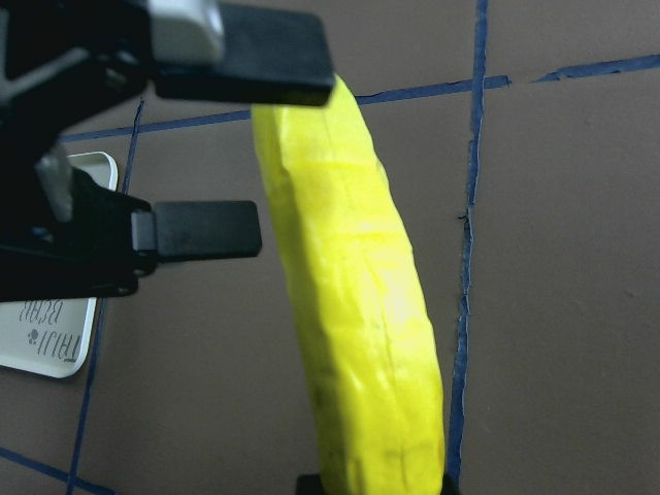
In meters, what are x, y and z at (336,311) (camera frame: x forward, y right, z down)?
(0.138, 0.002, 0.019)

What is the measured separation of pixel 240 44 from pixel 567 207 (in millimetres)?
294

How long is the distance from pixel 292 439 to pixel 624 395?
25.1 cm

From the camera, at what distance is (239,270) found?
1.519 feet

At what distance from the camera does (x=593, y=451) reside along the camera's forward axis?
1.005 feet

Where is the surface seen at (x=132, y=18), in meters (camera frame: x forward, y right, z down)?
(0.108, -0.045, -0.052)

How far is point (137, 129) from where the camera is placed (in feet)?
1.878

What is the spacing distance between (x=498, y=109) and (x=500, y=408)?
0.227m

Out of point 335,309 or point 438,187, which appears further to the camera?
point 438,187

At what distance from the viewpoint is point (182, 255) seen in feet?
0.646

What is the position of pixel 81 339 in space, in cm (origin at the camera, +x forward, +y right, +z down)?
(53.0, -27.7, 10.5)

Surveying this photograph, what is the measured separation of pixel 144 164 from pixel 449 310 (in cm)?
38.8

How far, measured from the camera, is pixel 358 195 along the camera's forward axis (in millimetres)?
152

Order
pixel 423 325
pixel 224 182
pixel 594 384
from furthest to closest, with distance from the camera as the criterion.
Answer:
pixel 224 182 → pixel 594 384 → pixel 423 325

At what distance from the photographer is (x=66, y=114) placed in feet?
0.386

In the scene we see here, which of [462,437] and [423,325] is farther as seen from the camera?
[462,437]

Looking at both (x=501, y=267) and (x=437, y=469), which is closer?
(x=437, y=469)

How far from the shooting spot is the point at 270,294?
1.450 feet

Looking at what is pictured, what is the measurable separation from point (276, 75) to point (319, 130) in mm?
36

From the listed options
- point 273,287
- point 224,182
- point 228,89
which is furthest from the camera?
point 224,182

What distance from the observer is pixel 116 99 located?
11.7 cm

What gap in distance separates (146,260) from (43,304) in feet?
1.614

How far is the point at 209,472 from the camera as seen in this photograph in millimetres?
434
